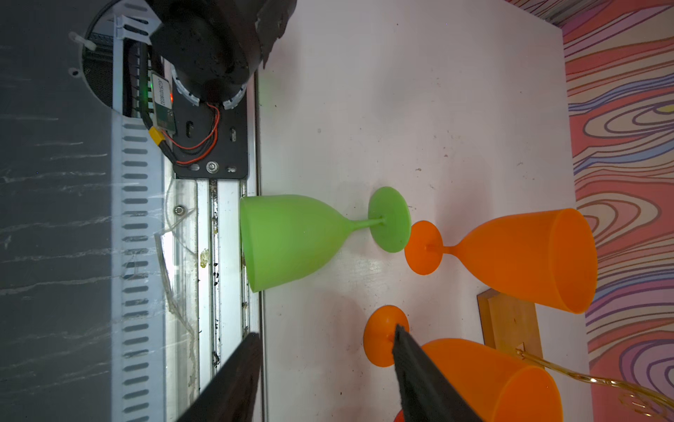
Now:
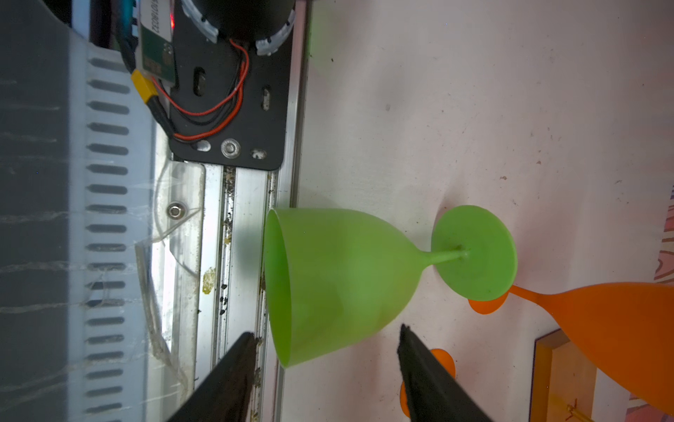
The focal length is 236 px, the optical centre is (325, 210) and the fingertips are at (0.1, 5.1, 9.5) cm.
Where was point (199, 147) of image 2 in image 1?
[192, 168]
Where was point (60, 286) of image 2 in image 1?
[107, 265]
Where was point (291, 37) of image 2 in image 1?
[246, 96]
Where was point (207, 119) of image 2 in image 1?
[196, 151]
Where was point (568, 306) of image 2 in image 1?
[467, 249]
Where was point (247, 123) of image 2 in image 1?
[222, 151]
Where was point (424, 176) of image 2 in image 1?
[355, 174]
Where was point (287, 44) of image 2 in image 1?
[243, 101]
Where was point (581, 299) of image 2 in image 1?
[472, 241]
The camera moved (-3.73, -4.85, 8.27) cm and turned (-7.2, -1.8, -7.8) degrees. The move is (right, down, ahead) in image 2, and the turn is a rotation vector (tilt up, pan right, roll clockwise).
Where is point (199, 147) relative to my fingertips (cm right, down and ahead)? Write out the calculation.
Same point in image 1: (192, 168)
Lens distortion: small
Without the rotation = (192, 168) rotated by (7.2, 1.8, 7.8) degrees = (206, 120)
Parallax in y = 120 − 147 = -27 px
Pixels from centre = 120 − 210 = -90 px
Depth = (focal length × move down − pixels from centre × move ahead) ÷ parallax = (236 × (-4.85) − (-90) × 8.27) ÷ (-27) = (-1144.6 − (-744.3)) ÷ (-27) = -400.3 ÷ (-27) = 14.8 cm
Right of the camera ≈ -8.0 cm
Down from the camera ≈ -3.6 cm
From the fingertips = (right, down, depth) − fingertips = (-8.0, -3.6, 14.8) − (0.1, 5.1, 9.5) = (-8.1, -8.7, 5.3) cm
Is that point where the fingertips would close? no
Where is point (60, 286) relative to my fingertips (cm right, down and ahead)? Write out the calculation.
Same point in image 1: (107, 265)
Lens distortion: small
Without the rotation = (107, 265) rotated by (7.2, 1.8, 7.8) degrees = (120, 205)
Parallax in y = 205 − 286 = -81 px
Pixels from centre = 205 − 210 = -5 px
Depth = (focal length × move down − pixels from centre × move ahead) ÷ parallax = (236 × (-4.85) − (-5) × 8.27) ÷ (-81) = (-1144.6 − (-41.35)) ÷ (-81) = -1103.25 ÷ (-81) = 13.6 cm
Right of the camera ≈ -15.3 cm
Down from the camera ≈ 4.1 cm
From the fingertips = (right, down, depth) − fingertips = (-15.3, 4.1, 13.6) − (0.1, 5.1, 9.5) = (-15.4, -1.0, 4.1) cm
Is that point where the fingertips would close? no
